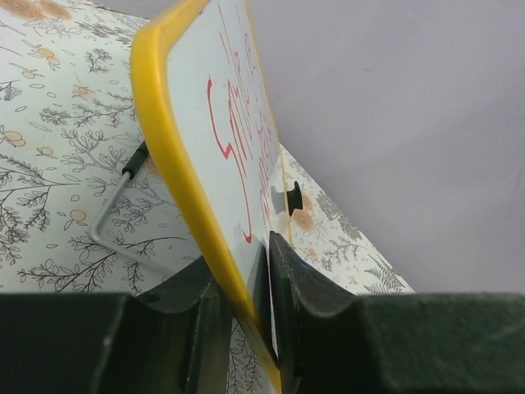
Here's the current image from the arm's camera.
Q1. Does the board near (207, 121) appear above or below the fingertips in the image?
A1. above

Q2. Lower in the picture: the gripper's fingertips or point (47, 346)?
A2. point (47, 346)

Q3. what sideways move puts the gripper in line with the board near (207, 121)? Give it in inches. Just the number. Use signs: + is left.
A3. +0.5

